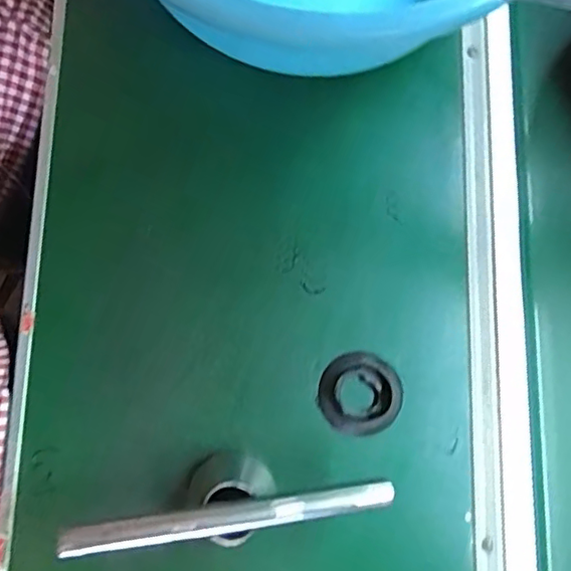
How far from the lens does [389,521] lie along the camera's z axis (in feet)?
1.379

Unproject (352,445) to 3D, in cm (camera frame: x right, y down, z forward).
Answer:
(4.9, 11.7, 42.1)

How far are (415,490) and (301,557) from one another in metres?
0.096

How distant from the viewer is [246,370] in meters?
0.427

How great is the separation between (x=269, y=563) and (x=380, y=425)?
0.123 meters

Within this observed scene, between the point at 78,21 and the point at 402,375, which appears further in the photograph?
the point at 78,21

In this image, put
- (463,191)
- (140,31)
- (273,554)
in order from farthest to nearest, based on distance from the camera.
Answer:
(140,31)
(463,191)
(273,554)

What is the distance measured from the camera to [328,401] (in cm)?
42.6

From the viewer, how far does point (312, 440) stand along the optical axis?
421 millimetres

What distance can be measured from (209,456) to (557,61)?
422mm

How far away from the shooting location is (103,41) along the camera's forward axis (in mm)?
550

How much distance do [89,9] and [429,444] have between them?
48.3 cm

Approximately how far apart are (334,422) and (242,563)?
0.116 m

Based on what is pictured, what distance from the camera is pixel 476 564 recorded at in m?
0.419

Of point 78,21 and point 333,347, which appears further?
point 78,21

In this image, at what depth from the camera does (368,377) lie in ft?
1.409

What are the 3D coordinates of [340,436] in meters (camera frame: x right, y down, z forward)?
(0.040, 0.110, 0.422)

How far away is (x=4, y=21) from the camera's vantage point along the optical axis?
17.48 inches

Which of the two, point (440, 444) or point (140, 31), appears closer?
point (440, 444)

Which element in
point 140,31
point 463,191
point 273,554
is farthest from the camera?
point 140,31

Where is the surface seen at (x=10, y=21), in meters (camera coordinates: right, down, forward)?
(-0.212, -0.203, 0.446)

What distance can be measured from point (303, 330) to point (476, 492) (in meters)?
0.175

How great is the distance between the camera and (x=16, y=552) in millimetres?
400
